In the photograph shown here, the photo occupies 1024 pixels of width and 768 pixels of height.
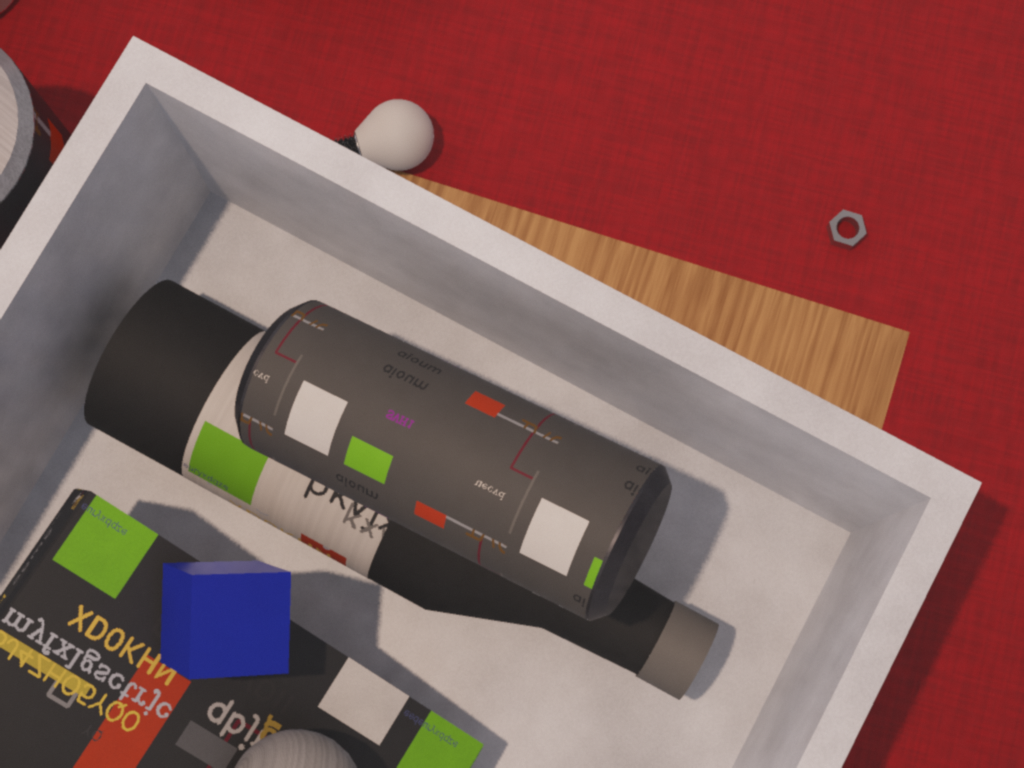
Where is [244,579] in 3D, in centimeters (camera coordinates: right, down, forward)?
(-8.2, 6.0, 49.9)

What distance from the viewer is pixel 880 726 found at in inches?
23.68

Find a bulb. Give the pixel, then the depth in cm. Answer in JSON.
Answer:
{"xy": [393, 135], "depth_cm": 61.4}

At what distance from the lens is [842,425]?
50.0 centimetres

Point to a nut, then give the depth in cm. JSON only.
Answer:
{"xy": [851, 219], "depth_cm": 63.2}

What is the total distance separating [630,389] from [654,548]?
70mm

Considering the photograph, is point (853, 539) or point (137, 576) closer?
point (137, 576)

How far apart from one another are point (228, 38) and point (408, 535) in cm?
22.5

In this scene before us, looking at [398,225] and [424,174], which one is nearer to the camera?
[398,225]

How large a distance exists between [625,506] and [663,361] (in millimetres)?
53

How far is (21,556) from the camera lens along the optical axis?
60.8cm

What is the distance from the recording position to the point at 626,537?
1.579 feet

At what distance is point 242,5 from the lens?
0.651 metres

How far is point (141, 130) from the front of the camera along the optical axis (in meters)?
0.535

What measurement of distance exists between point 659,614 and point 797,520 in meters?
0.079

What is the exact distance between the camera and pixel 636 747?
59.7cm

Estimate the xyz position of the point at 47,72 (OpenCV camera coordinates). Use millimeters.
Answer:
(-183, -123, 645)

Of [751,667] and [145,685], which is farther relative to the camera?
[751,667]

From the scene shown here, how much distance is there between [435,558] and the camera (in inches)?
21.74
